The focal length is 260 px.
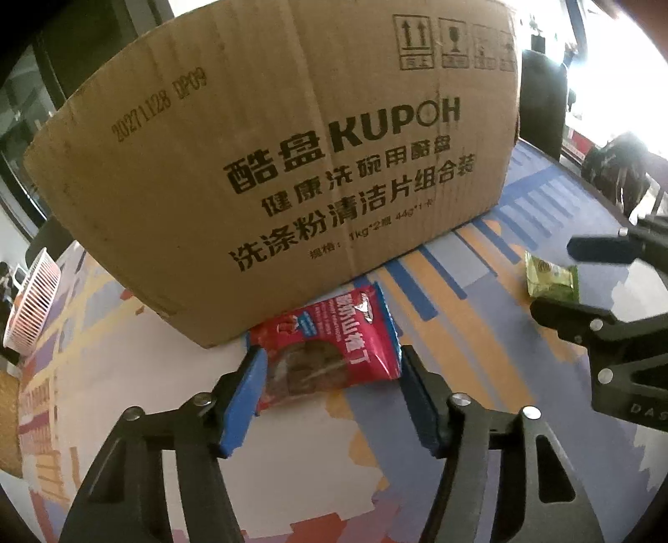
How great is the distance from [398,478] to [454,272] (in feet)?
0.388

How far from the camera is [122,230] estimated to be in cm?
6.8

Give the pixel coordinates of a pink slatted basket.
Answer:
[33,309]

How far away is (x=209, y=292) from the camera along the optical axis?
10.9cm

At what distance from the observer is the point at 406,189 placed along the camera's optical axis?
111 millimetres

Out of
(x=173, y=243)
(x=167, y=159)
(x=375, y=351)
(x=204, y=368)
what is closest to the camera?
(x=167, y=159)

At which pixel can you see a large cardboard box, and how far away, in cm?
(292, 166), 8.2 cm

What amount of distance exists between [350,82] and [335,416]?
0.140 m

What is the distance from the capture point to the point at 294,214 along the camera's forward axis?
9.8 cm

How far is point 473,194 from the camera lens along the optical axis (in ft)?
0.442

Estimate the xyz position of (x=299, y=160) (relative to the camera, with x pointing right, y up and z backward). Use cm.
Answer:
(-1.1, 4.3, -8.1)

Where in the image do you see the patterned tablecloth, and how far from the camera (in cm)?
(125, 376), 15.1 cm

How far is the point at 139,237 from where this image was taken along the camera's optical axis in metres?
0.074

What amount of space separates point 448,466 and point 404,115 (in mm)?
116

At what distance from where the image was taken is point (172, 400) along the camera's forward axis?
13.3cm

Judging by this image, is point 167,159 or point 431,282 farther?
point 431,282

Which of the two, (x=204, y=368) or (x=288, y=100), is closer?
(x=288, y=100)

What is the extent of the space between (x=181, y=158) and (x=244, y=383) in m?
0.079

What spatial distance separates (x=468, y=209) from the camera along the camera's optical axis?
0.145m

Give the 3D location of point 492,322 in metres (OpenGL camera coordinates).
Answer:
(0.089, -0.021, -0.121)

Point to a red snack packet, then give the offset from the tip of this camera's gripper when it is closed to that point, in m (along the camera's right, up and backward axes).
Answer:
[334,329], offset (0.002, 0.013, 0.009)
